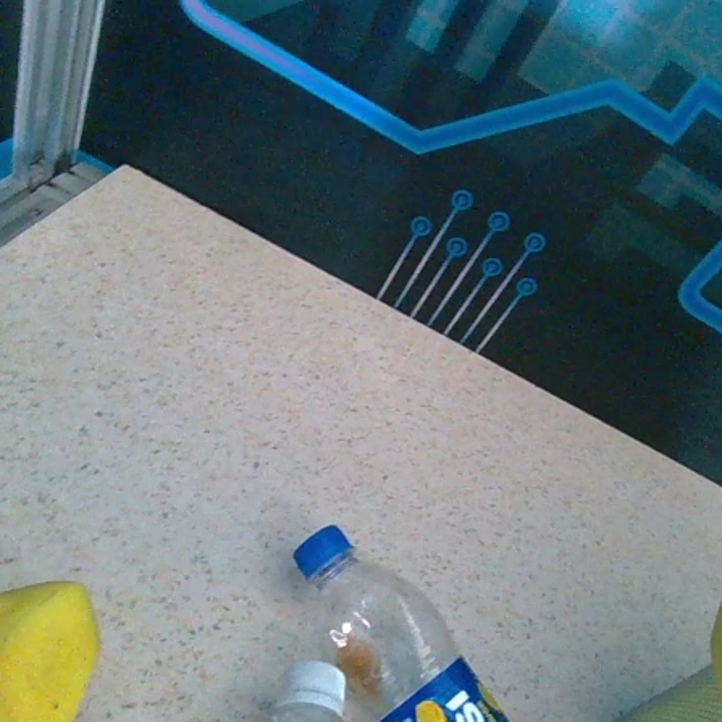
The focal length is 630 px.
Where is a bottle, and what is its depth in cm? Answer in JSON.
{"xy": [438, 719], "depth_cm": 28.9}
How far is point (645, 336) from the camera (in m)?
0.581
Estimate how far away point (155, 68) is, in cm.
50.6
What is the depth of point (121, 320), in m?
0.432
